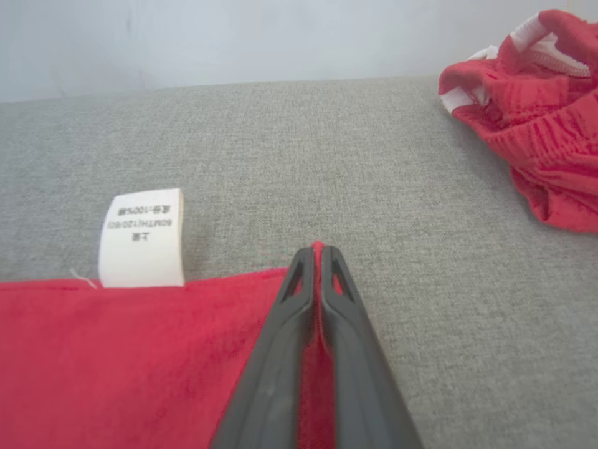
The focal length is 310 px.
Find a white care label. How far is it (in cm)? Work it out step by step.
Position in the image: (141, 231)
Endpoints: (140, 192), (141, 287)
Size in pixels = sqrt((141 - 140)^2 + (287 - 192)^2) = 95 px
Real size ≈ 3.2 cm
Distance = focal length * real size / size in pixels = 310 * 3.2 / 95 = 10.4 cm
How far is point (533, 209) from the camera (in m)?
0.133
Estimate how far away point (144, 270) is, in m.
0.098
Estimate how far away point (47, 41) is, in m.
0.313
